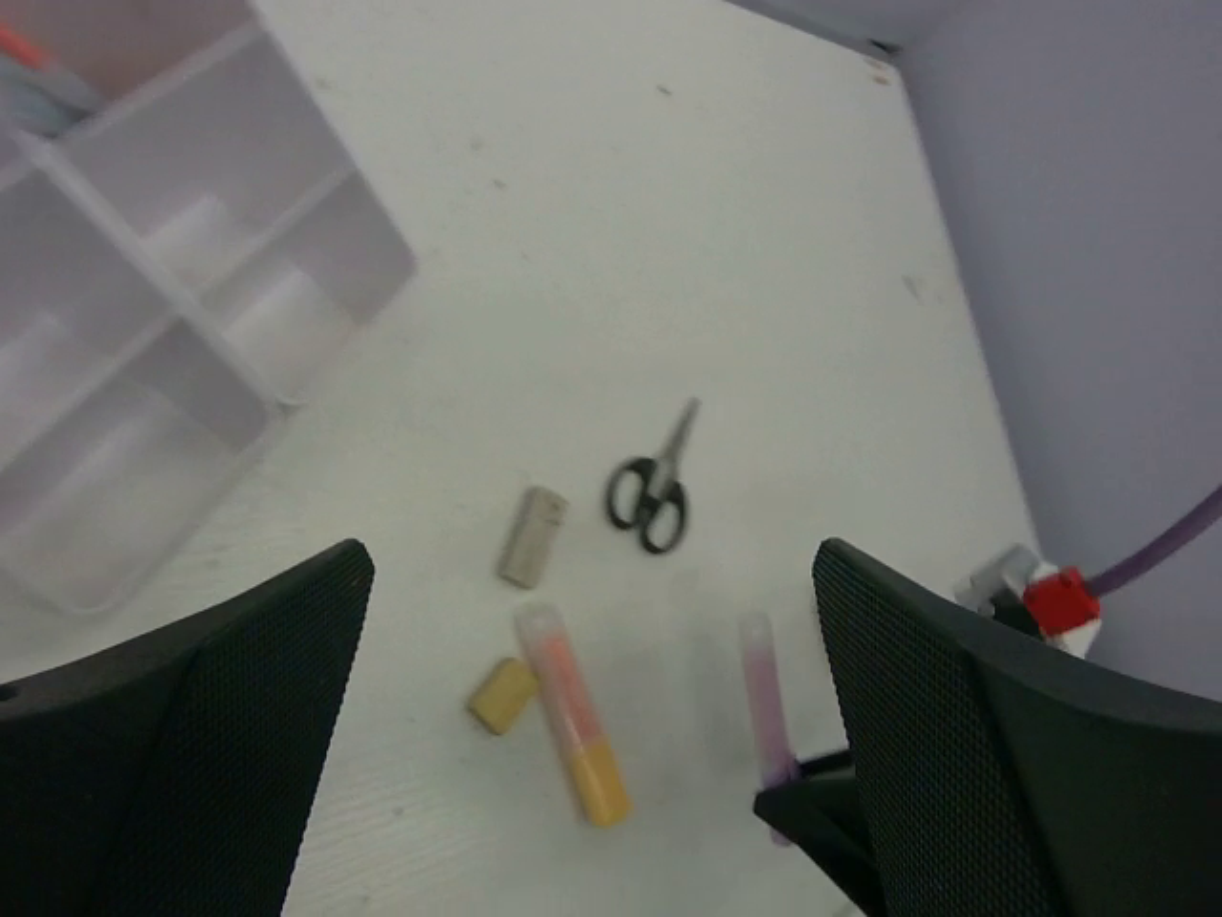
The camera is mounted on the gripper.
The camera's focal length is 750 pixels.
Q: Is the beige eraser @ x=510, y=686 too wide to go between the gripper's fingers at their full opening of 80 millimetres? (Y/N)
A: N
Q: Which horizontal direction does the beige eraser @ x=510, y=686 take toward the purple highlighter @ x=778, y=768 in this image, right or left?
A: right
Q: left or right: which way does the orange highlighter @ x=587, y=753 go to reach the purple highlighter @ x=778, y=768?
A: right
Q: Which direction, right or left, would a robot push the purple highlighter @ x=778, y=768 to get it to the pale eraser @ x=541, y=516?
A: left
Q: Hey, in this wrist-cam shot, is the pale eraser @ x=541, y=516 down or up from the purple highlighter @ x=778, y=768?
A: up
